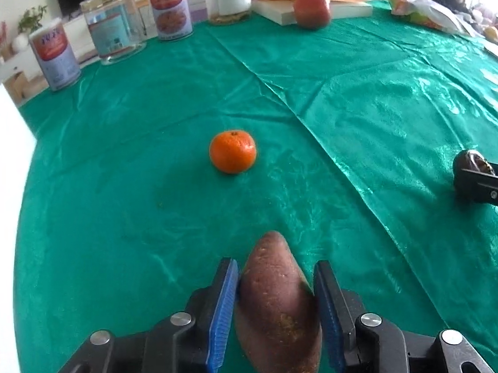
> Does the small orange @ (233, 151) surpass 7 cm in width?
no
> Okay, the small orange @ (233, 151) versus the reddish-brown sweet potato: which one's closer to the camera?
reddish-brown sweet potato
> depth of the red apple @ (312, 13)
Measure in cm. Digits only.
34.3
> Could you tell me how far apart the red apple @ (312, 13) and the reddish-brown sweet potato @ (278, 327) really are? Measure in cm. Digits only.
41.4
